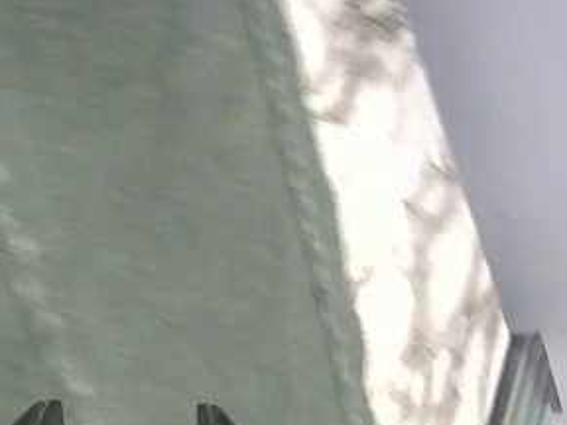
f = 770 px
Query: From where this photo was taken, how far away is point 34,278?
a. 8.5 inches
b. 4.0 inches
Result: a
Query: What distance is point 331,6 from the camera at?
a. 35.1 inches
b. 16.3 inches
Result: b
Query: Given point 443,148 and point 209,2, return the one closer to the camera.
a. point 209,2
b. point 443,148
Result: a
